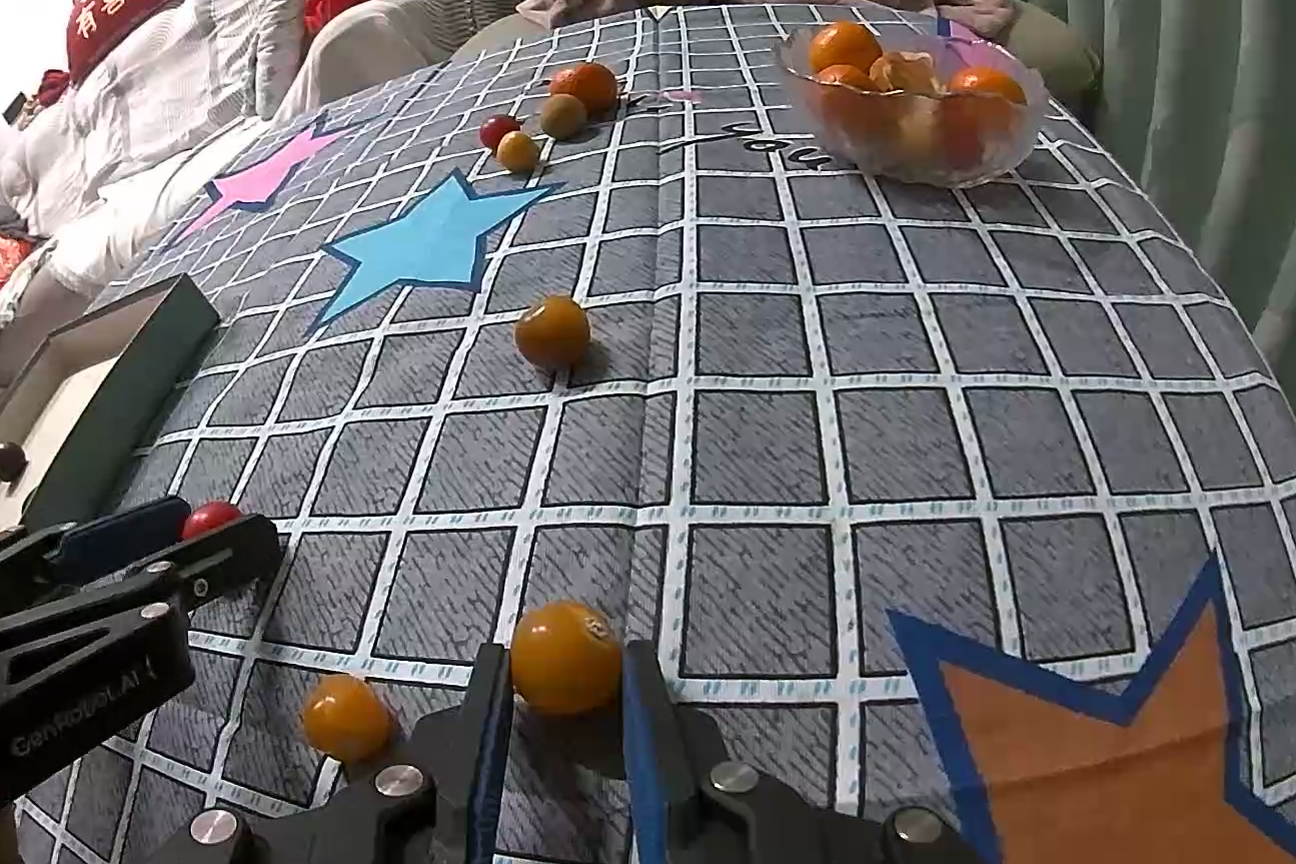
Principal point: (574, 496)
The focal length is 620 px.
where is the blue star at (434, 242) relative to the camera? answer as x, y, z in cm, using x right, y down, z forward. -> (-5.8, -12.3, 26.1)
